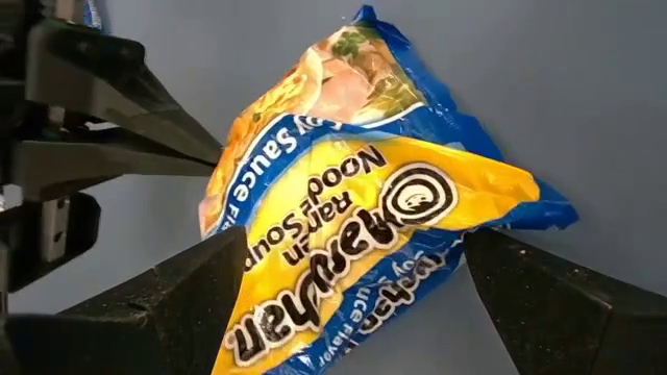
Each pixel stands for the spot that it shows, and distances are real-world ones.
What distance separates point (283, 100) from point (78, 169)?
96mm

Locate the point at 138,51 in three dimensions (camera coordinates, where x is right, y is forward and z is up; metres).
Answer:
(-0.090, 0.159, 0.064)

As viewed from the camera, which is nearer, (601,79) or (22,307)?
(601,79)

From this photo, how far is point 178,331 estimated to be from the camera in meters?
0.068

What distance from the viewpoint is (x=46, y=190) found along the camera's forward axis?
0.146m

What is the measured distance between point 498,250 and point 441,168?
2.7cm

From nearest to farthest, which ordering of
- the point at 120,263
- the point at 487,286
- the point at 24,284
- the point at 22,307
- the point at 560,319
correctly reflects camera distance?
the point at 560,319, the point at 487,286, the point at 24,284, the point at 120,263, the point at 22,307

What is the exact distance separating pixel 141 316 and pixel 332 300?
6.1 centimetres

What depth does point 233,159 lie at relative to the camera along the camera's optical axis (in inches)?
5.38

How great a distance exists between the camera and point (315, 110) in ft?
0.402

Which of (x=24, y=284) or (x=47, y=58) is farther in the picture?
(x=24, y=284)

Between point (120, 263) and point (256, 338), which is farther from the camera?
point (120, 263)

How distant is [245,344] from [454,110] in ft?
0.331

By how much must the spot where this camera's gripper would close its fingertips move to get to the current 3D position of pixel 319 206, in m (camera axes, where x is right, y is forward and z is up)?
(-0.015, 0.006, 0.012)

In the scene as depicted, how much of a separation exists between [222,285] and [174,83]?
0.211 metres

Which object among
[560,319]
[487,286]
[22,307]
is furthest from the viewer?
[22,307]

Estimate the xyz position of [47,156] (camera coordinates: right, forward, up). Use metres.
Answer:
(-0.118, 0.141, 0.013)

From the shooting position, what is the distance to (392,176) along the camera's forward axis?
0.105 meters

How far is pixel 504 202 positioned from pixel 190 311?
0.264 ft

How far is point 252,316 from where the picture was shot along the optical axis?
0.112m

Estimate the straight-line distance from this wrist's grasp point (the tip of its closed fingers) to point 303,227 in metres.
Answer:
0.022

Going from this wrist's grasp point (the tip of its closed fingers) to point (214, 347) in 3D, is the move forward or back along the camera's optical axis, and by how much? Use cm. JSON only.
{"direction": "back", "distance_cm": 2.4}

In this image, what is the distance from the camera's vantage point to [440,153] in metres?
0.099

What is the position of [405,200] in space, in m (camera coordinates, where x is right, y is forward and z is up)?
(0.022, 0.100, -0.004)

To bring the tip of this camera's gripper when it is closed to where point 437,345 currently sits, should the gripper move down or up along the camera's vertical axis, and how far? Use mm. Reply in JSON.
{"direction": "down", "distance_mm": 36}

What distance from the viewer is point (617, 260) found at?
0.095 m

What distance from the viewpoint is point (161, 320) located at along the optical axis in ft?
0.204
